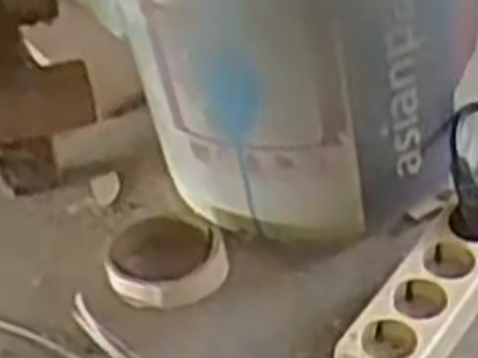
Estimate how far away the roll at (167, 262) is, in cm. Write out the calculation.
Endpoints: (104, 261), (229, 261)
Actual size ≈ 9.6 cm
Size in the image = 229 - 104 = 125 px
Focal length ≈ 1230 px
Depth = focal length * actual size / size in the image = 1230 * 9.6 / 125 = 94.5 cm
